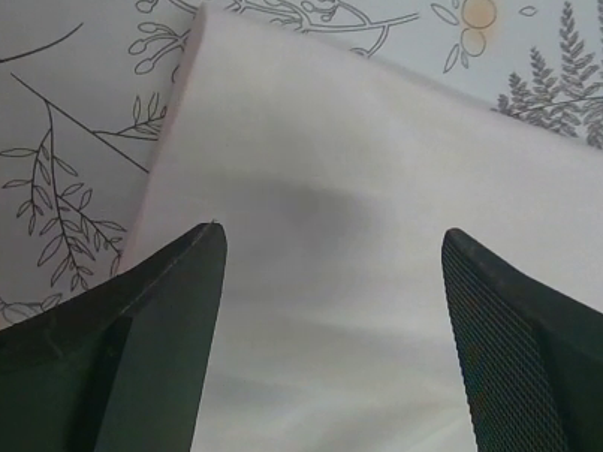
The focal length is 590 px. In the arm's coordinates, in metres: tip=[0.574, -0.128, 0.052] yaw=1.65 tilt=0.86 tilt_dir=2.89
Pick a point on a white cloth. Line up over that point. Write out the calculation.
White cloth: at (337, 165)
Spot straight below the gripper: (292, 221)
Offset right in the picture ≈ 0.014 m
Offset up in the picture ≈ 0.017 m
Picture right, in the arm's axes = (cos(yaw), sin(yaw)) = (cos(1.65), sin(1.65)) = (-0.079, 0.997)
Picture up, in the arm's axes = (-sin(yaw), cos(yaw)) = (-0.997, -0.079)
Move = offset right · picture right + offset up · picture up = 0.014 · (-0.079, 0.997) + 0.017 · (-0.997, -0.079) = (-0.018, 0.013) m
Target = tip + move = (0.574, -0.128) + (-0.018, 0.013) = (0.556, -0.115) m
Distance to move = √((-0.018)² + 0.013²) = 0.022 m
Lined up to begin with (within 0.02 m)? 0.022 ≥ 0.02, so no
